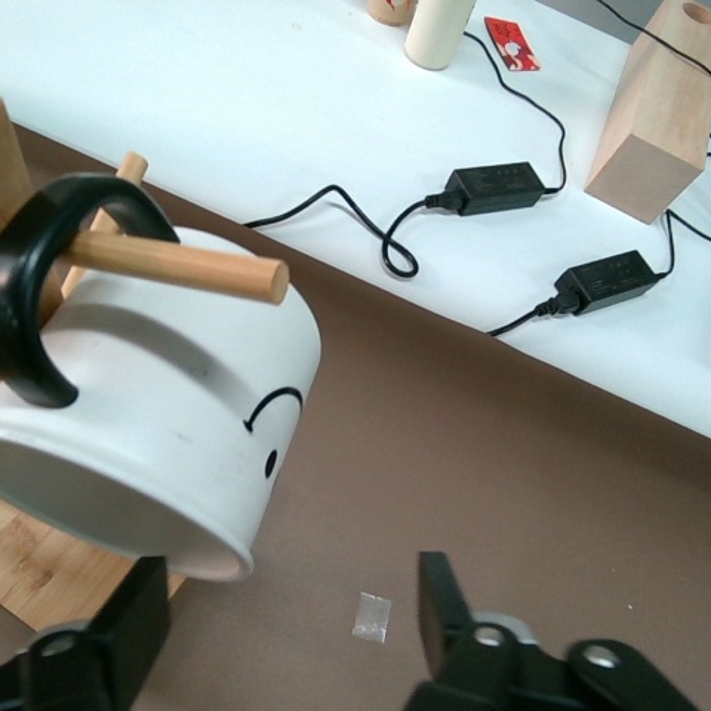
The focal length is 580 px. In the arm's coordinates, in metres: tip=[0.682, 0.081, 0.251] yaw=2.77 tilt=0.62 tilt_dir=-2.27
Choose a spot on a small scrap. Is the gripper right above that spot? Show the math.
Small scrap: at (371, 618)
Going straight down, the gripper lands at: (233, 630)
Offset right in the picture: about 0.098 m
Offset up in the picture: about 0.008 m
Picture right, in the arm's axes = (cos(yaw), sin(yaw)) = (cos(2.77), sin(2.77)) = (-0.932, 0.363)
Picture up, in the arm's axes = (-sin(yaw), cos(yaw)) = (-0.363, -0.932)
Move = offset right * picture right + offset up * picture up = 0.098 * (-0.932, 0.363) + 0.008 * (-0.363, -0.932) = (-0.094, 0.028) m
New position = tip + move = (0.682, 0.081) + (-0.094, 0.028) = (0.588, 0.109) m
Distance to move = sqrt((-0.094)^2 + 0.028^2) = 0.098 m
Lined up (within 0.02 m)? 0.098 >= 0.02, so no
